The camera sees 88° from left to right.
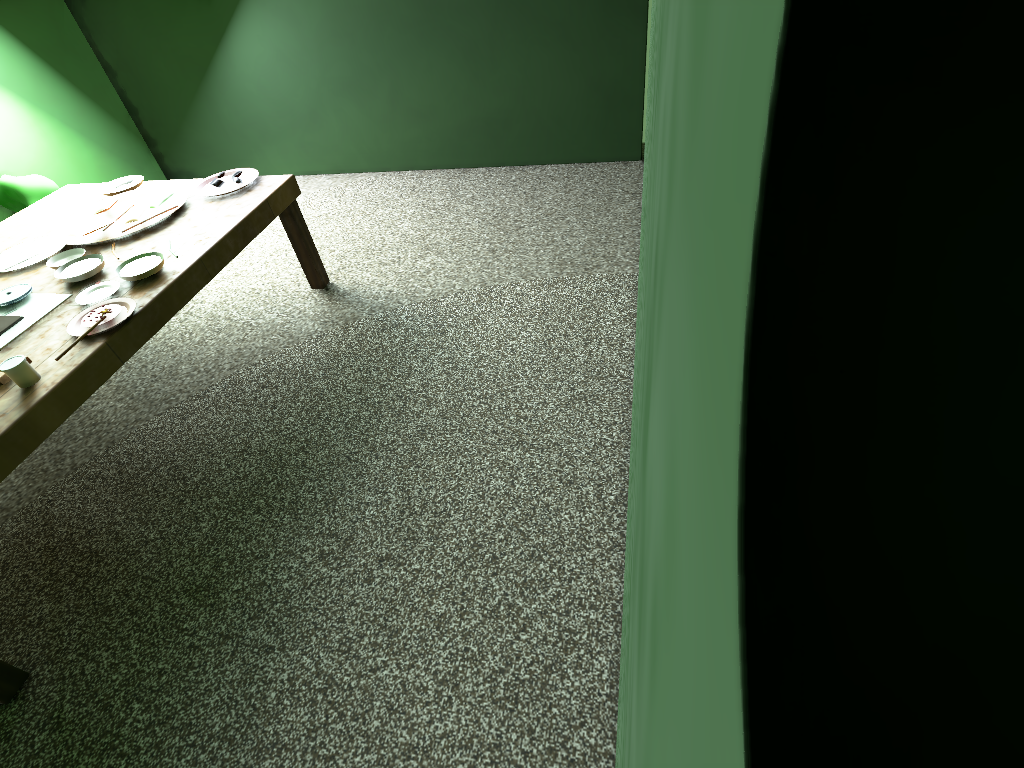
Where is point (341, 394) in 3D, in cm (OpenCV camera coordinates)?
(-87.6, 5.4, 274.0)

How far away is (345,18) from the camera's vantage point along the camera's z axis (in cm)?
405.2

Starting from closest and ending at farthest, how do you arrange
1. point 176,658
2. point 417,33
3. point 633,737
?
point 633,737
point 176,658
point 417,33

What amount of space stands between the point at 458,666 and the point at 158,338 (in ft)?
9.364

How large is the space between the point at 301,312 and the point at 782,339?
11.156 feet

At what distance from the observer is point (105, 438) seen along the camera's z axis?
106.89 inches

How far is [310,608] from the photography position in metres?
1.923

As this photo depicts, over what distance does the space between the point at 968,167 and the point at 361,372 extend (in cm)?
286.1

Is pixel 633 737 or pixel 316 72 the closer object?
pixel 633 737

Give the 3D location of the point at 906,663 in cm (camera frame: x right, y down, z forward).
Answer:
(11.8, 8.3, 15.9)

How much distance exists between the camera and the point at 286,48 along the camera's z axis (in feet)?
14.055

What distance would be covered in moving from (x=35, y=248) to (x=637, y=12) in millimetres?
3923

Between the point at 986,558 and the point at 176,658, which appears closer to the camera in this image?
the point at 986,558

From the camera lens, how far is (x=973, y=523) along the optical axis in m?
0.132

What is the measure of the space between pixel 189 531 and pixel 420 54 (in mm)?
3747

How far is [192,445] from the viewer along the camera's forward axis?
8.536 feet

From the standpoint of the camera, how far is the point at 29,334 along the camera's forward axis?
2.141 meters

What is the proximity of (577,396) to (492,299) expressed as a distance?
97.3cm

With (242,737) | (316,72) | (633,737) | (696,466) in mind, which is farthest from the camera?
(316,72)

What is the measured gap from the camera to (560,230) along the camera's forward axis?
3697 millimetres

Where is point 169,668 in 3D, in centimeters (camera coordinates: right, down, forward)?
(-117.5, 97.6, 182.8)

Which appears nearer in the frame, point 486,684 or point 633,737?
point 633,737

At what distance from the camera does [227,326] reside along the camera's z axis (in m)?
3.330
